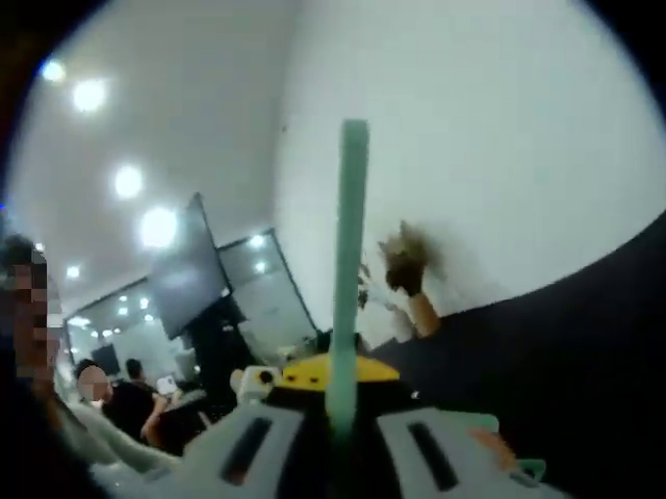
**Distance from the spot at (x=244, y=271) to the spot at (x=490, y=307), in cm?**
270.6

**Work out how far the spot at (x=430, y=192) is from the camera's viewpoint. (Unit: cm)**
62.1

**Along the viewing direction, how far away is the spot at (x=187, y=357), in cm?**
200.6

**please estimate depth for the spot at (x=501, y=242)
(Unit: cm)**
46.2

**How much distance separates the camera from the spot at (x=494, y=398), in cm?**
18.6

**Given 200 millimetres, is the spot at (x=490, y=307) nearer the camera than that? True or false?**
False

